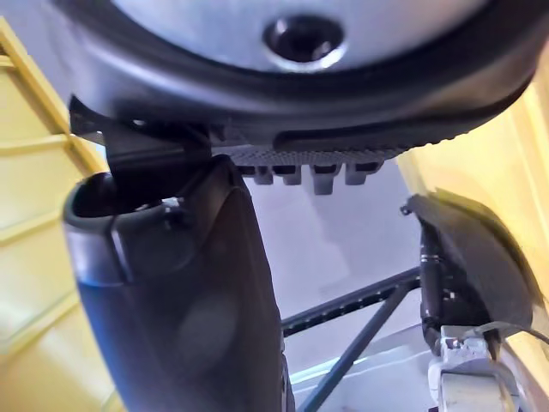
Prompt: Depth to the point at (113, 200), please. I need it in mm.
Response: 63 mm

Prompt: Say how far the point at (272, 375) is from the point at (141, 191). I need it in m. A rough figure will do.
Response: 0.07 m

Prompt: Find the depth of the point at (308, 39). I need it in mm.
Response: 48 mm

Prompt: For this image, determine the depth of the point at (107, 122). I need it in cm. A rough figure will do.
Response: 6 cm

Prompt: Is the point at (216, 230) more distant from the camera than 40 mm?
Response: yep

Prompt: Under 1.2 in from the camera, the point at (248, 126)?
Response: nope

